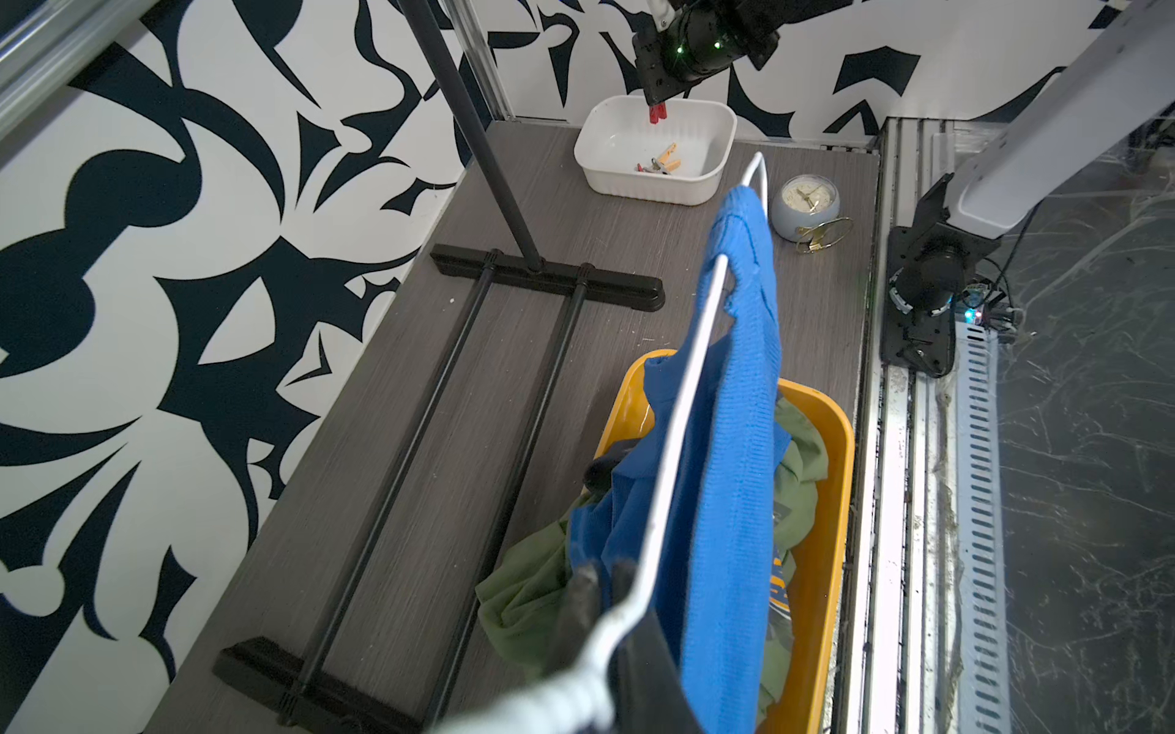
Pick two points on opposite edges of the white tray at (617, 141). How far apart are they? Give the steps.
Physical size ≈ 24.7 cm
Opposite edges: (578, 137), (727, 157)
Size in pixels = √((727 - 578)² + (157 - 137)²) = 150 px
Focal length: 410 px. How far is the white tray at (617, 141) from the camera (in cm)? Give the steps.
Distance from the camera = focal length × physical size / size in pixels = 410 × 24.7 / 150 = 67.5 cm
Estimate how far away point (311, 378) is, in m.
0.601
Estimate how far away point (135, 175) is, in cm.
40.1
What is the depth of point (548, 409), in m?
0.558
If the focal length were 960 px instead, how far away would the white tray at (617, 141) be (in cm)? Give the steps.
Distance from the camera = focal length × physical size / size in pixels = 960 × 24.7 / 150 = 158.1 cm
